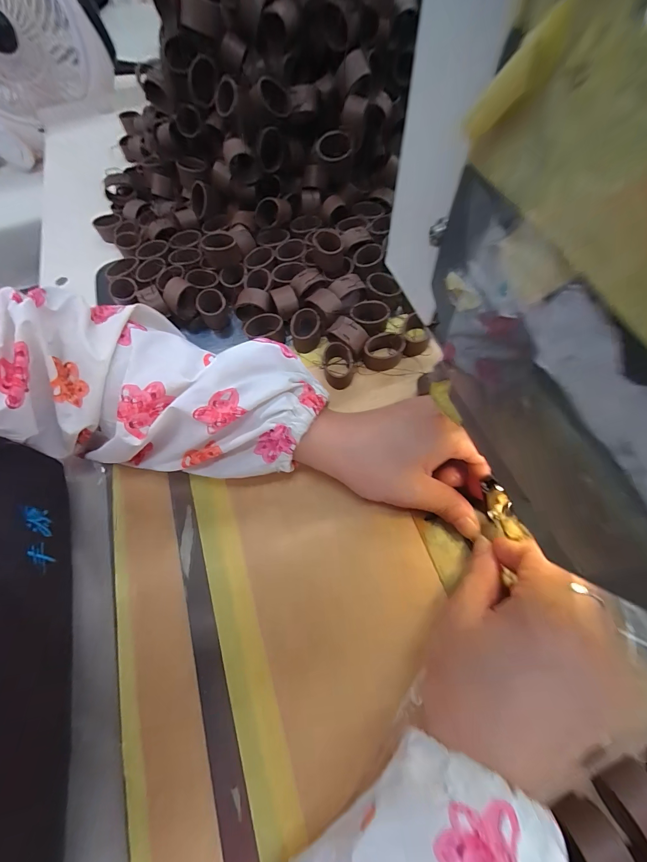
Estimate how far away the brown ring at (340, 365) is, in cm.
25.9
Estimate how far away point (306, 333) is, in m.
0.261
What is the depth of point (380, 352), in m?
0.251
